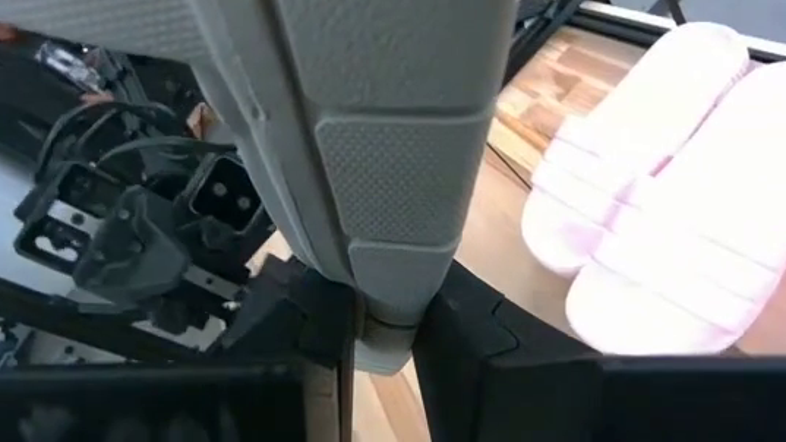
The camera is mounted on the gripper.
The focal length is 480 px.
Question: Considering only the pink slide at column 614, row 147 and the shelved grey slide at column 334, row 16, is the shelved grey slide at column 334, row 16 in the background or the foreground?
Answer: The foreground.

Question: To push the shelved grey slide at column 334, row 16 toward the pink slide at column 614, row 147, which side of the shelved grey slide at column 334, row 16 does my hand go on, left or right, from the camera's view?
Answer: Left.

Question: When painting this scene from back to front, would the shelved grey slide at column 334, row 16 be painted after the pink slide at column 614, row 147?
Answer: Yes.

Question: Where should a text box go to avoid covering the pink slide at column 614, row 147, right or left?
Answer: Left.

